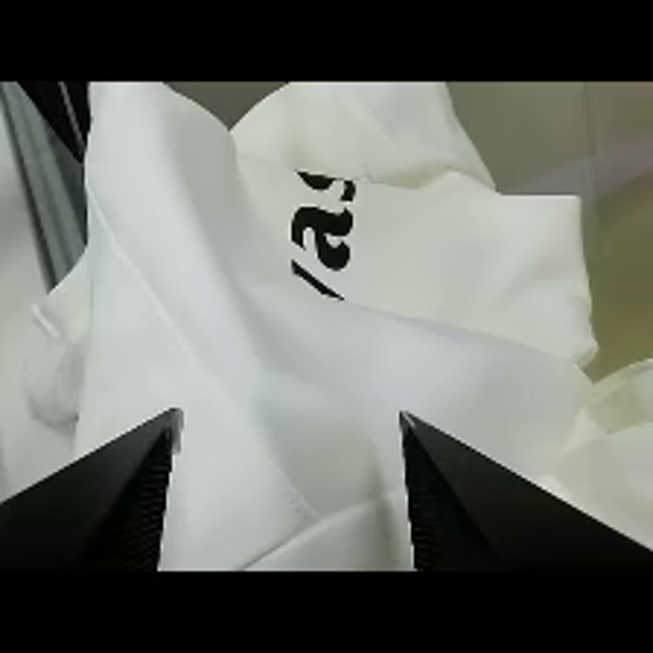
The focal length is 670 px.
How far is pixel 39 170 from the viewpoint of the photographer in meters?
0.719

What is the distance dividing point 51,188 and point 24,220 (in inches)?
1.80

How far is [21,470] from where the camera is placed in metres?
0.471

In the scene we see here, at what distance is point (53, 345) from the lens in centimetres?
53.2

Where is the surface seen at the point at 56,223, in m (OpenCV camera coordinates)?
(-0.218, -0.134, 0.645)

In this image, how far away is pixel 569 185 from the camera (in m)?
0.439

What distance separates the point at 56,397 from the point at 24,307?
0.446 ft

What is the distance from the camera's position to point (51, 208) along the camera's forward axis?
665 mm

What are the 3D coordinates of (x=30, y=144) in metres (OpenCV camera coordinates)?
(-0.288, -0.248, 0.763)

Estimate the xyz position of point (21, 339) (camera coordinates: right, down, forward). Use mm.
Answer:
(-219, -19, 560)

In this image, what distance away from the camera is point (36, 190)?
696 mm

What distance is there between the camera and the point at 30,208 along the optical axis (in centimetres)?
68.2

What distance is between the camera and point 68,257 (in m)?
0.605

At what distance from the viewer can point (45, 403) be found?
492 mm
